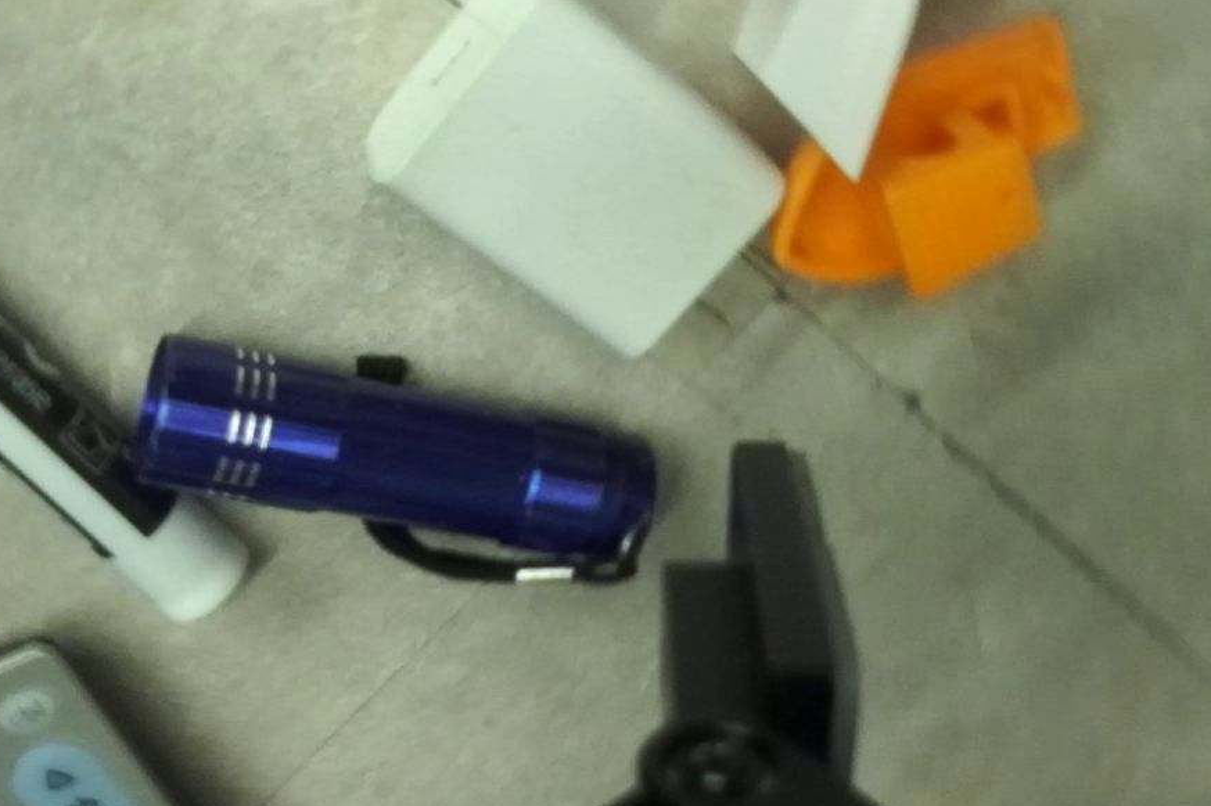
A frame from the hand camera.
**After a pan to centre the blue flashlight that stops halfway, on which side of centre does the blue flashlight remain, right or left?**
left

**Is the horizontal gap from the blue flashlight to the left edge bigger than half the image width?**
no

